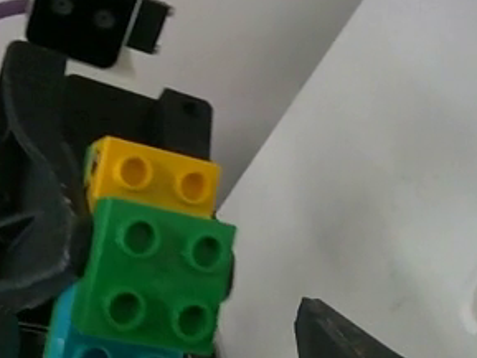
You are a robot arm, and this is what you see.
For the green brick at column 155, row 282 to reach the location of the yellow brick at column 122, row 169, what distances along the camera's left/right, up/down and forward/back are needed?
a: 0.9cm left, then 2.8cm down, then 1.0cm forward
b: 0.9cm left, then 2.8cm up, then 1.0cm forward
b

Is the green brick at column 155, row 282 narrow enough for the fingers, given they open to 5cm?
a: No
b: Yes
b

